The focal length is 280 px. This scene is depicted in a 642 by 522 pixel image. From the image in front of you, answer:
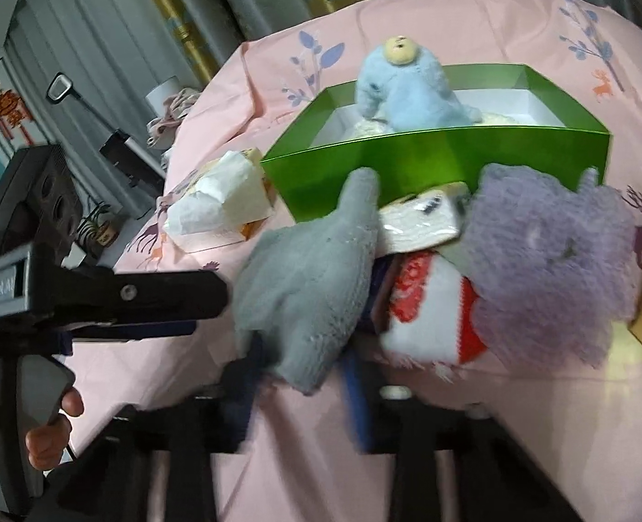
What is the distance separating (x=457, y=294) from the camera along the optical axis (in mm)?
114

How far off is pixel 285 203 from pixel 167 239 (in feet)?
0.578

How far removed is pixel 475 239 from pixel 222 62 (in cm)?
112.1

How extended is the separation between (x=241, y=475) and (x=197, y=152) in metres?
0.641

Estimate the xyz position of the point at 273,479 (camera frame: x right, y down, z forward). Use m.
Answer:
(-0.023, 0.110, 0.109)

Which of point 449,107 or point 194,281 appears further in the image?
point 449,107

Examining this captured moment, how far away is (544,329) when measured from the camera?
8.2 cm

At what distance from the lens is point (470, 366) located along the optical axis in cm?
12.0

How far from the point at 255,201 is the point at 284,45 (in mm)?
441

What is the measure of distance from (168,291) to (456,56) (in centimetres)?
52.7

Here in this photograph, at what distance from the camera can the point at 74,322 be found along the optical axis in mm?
60

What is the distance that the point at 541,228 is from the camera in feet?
0.295

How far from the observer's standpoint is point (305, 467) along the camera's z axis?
11.1cm

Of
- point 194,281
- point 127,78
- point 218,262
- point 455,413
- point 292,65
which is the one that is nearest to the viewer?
point 455,413

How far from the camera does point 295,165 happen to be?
20.2cm

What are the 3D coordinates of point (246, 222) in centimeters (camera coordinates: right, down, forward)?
(-7.3, -3.8, 26.9)

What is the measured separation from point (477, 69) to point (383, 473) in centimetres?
38.2

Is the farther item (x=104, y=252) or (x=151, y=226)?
(x=104, y=252)

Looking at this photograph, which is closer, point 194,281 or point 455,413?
point 455,413

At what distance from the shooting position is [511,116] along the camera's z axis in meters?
0.257

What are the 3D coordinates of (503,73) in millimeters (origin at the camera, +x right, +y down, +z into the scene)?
(219, -222, 223)

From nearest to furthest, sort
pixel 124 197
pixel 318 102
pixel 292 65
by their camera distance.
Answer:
pixel 318 102
pixel 292 65
pixel 124 197

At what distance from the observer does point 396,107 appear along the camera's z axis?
0.546ft
